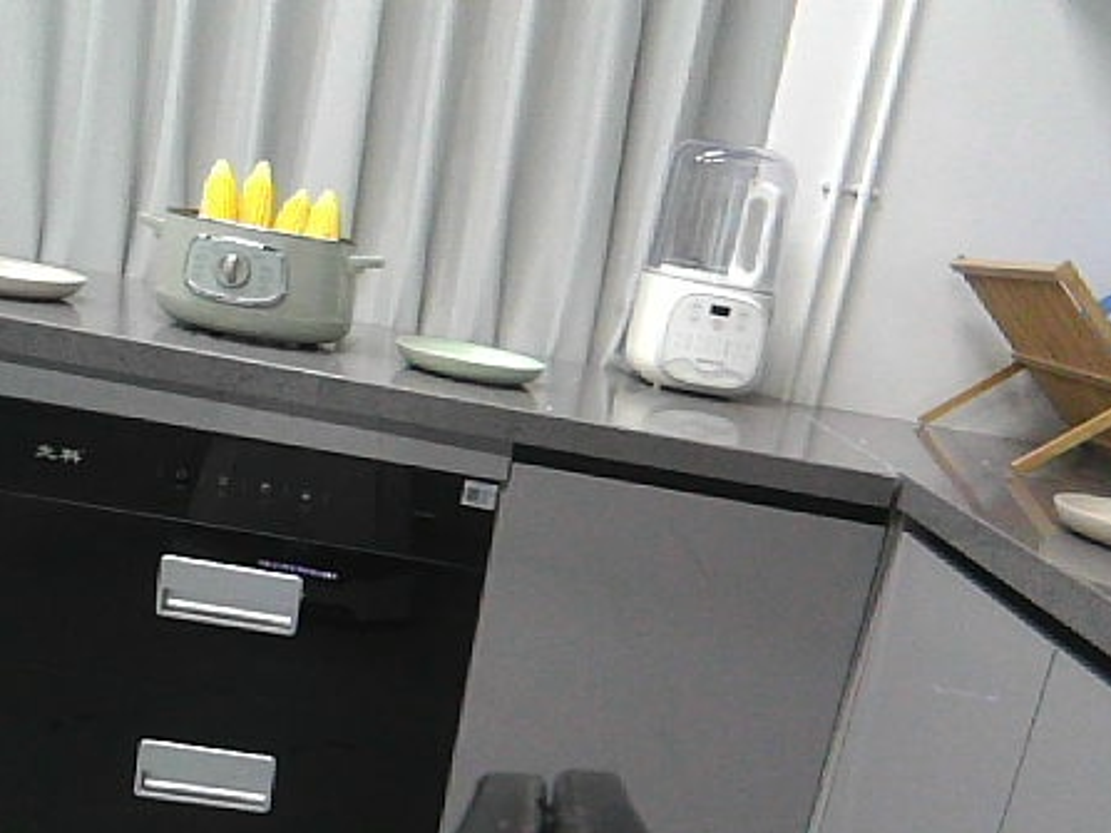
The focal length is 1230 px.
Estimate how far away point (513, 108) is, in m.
1.879
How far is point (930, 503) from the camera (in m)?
1.357
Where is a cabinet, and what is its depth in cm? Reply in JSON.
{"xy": [667, 697], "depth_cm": 151.7}
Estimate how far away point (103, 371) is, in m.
1.371
